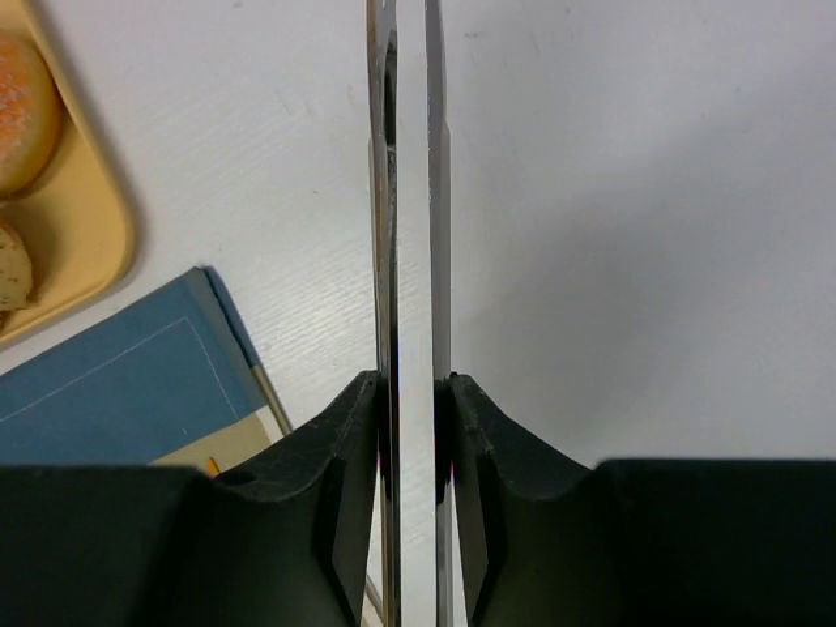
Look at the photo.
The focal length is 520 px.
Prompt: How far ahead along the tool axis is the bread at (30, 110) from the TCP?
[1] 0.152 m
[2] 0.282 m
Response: 1

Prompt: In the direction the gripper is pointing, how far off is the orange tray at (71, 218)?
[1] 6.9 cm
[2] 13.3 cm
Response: 2

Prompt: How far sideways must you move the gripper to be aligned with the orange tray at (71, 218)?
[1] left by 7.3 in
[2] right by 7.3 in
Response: 1

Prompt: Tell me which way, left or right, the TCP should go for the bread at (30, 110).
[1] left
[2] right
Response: 1

